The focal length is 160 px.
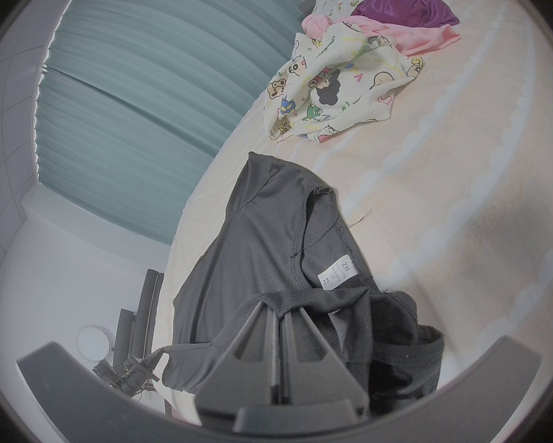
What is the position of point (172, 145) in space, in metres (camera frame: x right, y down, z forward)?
(-1.017, -0.736, 1.322)

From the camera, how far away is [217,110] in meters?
1.201

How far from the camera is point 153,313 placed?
1551 mm

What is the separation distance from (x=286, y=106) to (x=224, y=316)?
35.7cm

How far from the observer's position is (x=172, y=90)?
3.182ft

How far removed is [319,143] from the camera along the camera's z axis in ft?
0.716

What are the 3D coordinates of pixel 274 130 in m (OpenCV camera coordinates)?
(-0.003, -0.186, 0.304)

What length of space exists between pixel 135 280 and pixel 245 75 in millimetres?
2712

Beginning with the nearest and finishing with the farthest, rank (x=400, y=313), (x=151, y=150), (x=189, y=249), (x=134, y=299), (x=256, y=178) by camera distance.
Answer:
(x=400, y=313), (x=256, y=178), (x=189, y=249), (x=151, y=150), (x=134, y=299)

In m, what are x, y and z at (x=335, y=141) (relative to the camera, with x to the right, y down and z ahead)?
(0.079, -0.106, 0.196)

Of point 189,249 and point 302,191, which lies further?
point 189,249

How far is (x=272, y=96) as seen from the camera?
0.274 metres

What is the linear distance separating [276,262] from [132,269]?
260.9cm

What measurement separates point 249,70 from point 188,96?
0.557 m

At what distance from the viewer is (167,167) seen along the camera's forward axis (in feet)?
4.856

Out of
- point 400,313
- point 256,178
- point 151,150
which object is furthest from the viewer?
point 151,150

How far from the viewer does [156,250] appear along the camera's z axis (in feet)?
6.960

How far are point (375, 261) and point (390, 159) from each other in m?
0.098

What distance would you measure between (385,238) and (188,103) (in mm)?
1647

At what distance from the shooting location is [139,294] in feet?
5.497

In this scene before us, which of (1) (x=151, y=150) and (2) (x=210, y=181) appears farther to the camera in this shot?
(1) (x=151, y=150)

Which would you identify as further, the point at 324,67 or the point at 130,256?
the point at 130,256

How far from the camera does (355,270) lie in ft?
0.393
